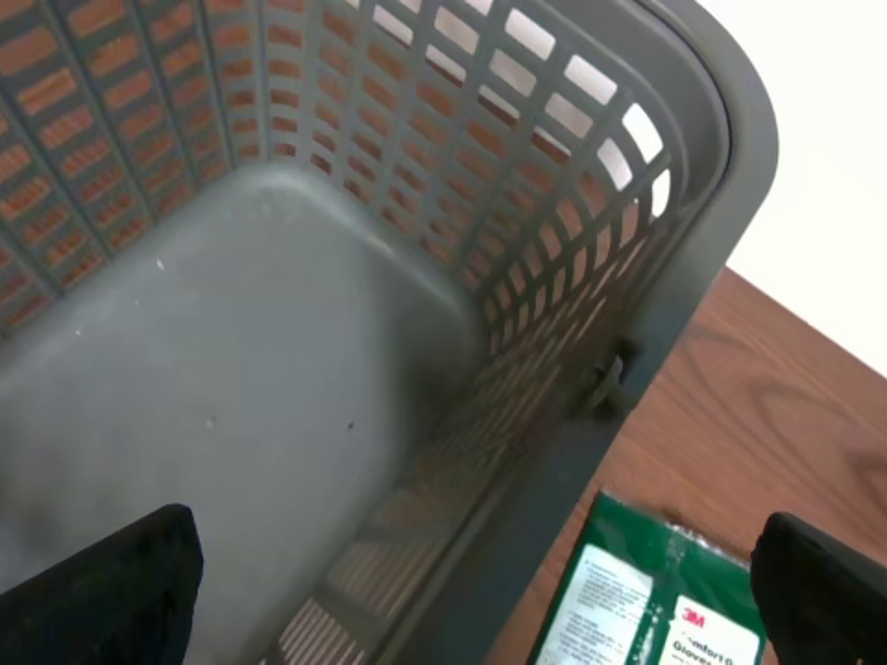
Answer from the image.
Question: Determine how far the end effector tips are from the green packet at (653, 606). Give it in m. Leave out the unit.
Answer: 0.360

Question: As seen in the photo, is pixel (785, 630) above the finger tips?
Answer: no

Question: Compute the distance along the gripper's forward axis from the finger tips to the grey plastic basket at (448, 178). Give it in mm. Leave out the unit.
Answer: 310

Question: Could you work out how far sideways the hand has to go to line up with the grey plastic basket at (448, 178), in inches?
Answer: 0.8 left

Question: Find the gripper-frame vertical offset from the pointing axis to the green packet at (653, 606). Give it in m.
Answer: 0.269 down

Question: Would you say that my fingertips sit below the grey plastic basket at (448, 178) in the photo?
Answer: yes

